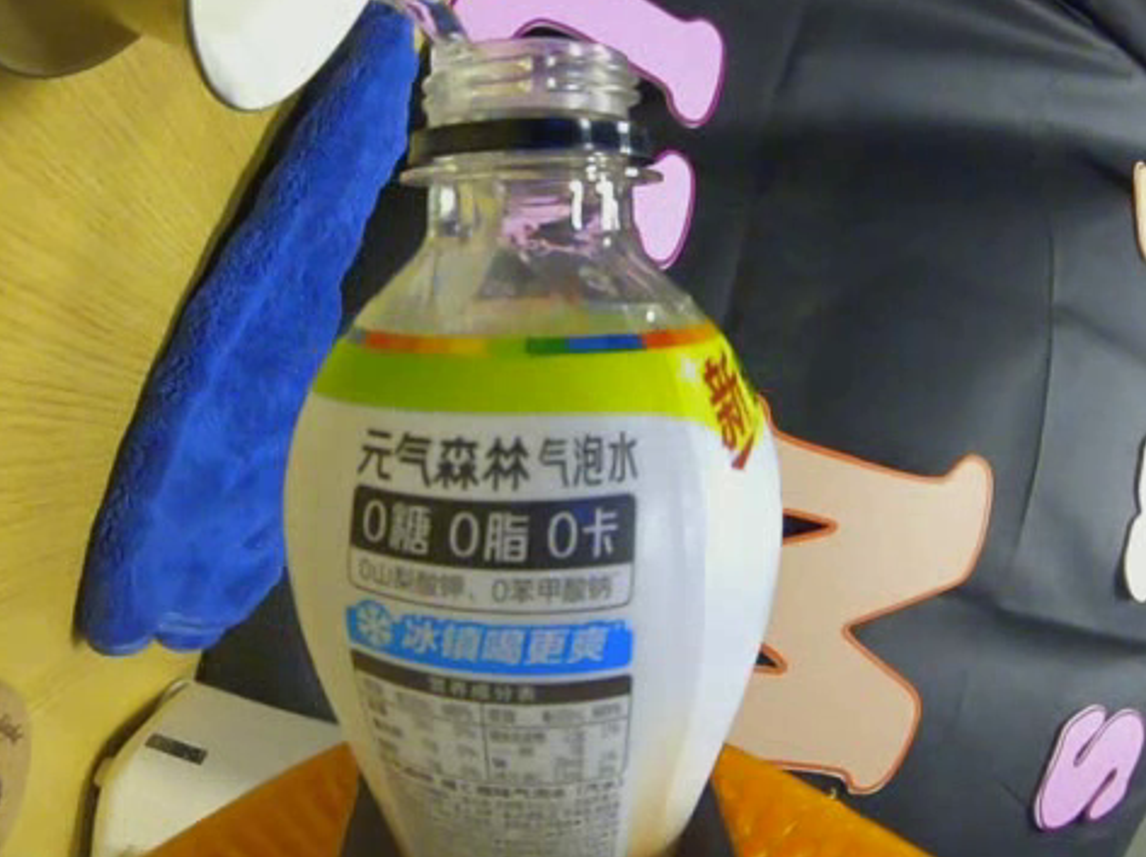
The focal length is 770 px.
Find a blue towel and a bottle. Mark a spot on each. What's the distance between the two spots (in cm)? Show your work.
Blue towel: at (146, 538), depth ≈ 24.3 cm
Bottle: at (534, 514), depth ≈ 7.1 cm
Offset across the image ≈ 14.9 cm
Depth offset = 24.3 - 7.1 = 17.2 cm
Distance = √(offset across the image² + depth offset²) = √(14.9² + 17.2²) = 22.8 cm
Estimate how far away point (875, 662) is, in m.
0.649
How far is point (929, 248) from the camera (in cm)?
72.9
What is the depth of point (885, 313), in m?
0.699
